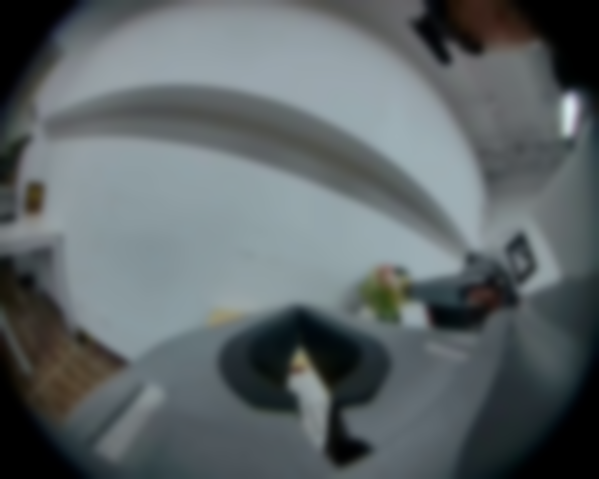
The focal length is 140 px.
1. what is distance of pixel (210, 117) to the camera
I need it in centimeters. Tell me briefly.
43 centimeters.
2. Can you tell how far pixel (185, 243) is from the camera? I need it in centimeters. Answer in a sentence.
That's 46 centimeters.
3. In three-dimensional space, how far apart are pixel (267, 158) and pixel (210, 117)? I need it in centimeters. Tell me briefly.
Just about 33 centimeters.
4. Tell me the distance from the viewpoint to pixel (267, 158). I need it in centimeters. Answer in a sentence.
I'd say 52 centimeters.
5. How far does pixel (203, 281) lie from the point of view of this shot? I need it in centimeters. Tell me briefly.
Roughly 49 centimeters.
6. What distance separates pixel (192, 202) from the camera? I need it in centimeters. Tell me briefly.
46 centimeters from the camera.
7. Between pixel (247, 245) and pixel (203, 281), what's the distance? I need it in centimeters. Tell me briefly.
Somewhere around 24 centimeters.
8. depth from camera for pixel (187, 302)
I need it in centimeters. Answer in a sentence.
It's 48 centimeters away.
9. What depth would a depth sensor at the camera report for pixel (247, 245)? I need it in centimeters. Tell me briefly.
53 centimeters from the camera.
